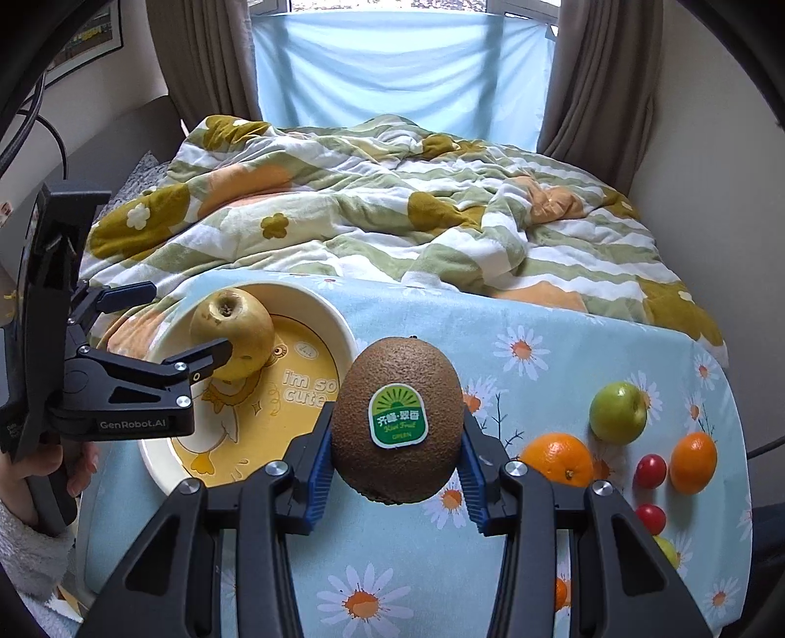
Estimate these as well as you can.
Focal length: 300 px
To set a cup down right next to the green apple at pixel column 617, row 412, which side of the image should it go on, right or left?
right
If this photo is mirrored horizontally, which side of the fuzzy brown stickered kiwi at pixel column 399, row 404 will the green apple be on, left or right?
left
